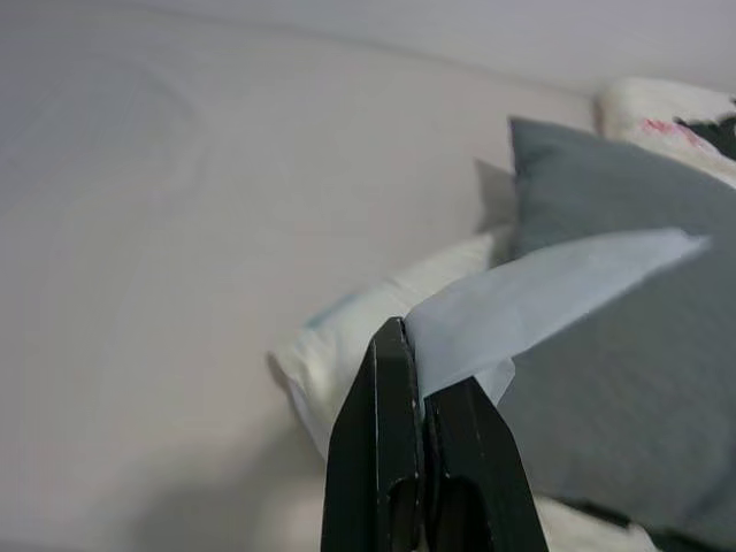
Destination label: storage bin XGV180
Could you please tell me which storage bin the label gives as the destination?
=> Storage bin XGV180
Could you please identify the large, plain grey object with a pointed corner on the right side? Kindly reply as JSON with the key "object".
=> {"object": "pillow"}
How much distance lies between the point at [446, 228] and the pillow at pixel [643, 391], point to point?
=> 11.9 inches.
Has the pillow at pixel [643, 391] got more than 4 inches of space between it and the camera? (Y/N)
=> Y.
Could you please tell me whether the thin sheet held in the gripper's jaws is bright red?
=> No, the thin sheet held in the jaws is white.
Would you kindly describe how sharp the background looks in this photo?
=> The background looks soft and blurry.
